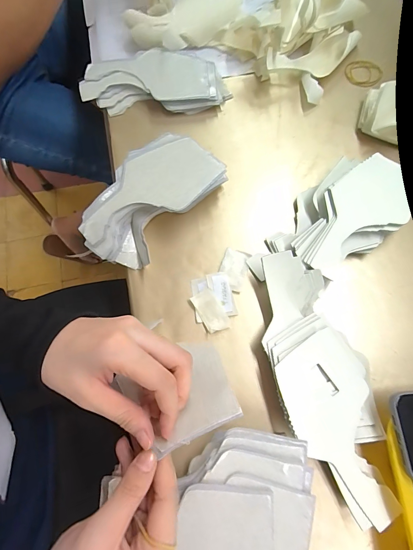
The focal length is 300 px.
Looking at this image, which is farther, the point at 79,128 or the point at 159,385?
the point at 79,128

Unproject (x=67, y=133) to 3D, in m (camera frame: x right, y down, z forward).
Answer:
(-0.289, -0.295, 0.631)

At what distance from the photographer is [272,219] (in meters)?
0.40

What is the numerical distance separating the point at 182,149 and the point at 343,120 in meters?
0.25

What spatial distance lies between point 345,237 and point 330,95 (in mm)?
245

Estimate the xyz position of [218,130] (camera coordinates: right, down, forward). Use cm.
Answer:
(1.8, -21.6, 45.1)

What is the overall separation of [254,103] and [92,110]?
38.8cm

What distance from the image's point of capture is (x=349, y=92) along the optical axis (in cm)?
46.1

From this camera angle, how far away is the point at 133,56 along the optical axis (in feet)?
1.48

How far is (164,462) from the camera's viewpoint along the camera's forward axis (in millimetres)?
212

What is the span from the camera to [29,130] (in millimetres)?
616

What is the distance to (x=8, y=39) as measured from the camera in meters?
0.40

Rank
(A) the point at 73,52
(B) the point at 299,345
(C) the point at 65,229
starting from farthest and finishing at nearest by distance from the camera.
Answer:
(C) the point at 65,229 > (A) the point at 73,52 > (B) the point at 299,345

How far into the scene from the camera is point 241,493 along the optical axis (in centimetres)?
27.5

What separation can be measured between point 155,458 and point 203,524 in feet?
0.41

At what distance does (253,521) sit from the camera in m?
0.27

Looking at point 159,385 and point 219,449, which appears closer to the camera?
point 159,385

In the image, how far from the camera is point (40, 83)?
622 millimetres

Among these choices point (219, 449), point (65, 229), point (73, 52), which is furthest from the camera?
point (65, 229)

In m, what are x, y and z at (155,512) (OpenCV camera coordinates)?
(-0.032, 0.153, 0.194)

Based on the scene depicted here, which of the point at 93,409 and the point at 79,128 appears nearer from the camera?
the point at 93,409

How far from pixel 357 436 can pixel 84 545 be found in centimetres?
26.9

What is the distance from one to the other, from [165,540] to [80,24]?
774mm
